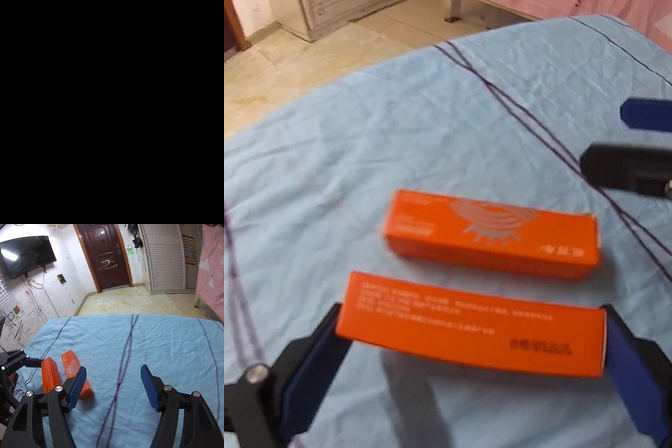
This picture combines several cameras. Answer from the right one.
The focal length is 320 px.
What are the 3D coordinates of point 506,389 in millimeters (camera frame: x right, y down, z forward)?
(24, 69, 117)

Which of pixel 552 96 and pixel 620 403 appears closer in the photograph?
pixel 620 403

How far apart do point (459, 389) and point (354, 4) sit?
7.438 ft

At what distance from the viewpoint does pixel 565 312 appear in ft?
0.32

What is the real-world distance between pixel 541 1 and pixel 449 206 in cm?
152.7

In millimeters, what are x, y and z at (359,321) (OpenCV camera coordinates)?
(-29, 31, 97)

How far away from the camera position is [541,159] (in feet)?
0.57

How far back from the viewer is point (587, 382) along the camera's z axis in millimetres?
115

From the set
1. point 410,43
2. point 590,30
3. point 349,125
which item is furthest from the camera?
point 410,43

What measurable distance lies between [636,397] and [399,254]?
11.3 centimetres

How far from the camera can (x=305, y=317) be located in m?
0.13

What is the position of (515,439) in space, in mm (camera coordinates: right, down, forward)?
(26, 89, 106)

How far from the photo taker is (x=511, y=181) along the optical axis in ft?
0.55

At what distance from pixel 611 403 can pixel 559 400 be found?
0.084 ft

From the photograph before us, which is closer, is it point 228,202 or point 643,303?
point 643,303

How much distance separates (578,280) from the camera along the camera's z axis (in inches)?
5.46

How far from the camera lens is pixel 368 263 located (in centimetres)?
14.7

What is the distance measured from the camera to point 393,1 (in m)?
1.83

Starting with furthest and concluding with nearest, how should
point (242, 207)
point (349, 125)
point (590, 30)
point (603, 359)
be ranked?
point (590, 30), point (349, 125), point (242, 207), point (603, 359)

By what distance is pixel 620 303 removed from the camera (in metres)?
0.13

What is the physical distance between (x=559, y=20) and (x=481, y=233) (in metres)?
0.27

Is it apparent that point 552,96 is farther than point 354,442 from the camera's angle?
Yes

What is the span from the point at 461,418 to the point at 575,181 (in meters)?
0.14
